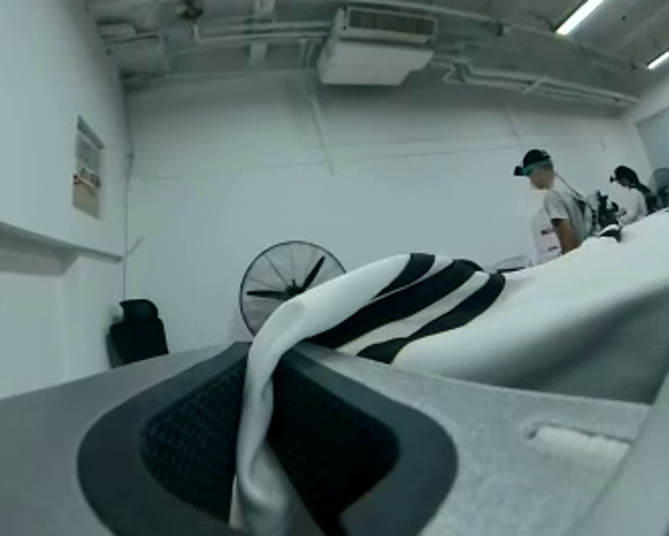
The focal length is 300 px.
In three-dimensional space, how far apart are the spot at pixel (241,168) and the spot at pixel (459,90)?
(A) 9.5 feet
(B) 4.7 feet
(A)
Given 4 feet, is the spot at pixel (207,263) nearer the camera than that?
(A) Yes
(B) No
(B)
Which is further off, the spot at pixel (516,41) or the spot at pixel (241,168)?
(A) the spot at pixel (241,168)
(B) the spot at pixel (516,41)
(B)
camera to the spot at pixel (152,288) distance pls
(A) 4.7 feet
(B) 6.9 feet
(B)
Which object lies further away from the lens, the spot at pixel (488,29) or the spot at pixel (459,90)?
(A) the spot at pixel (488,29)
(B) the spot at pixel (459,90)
(B)
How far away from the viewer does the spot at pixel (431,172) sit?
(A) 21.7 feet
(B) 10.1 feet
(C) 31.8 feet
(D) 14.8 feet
(B)
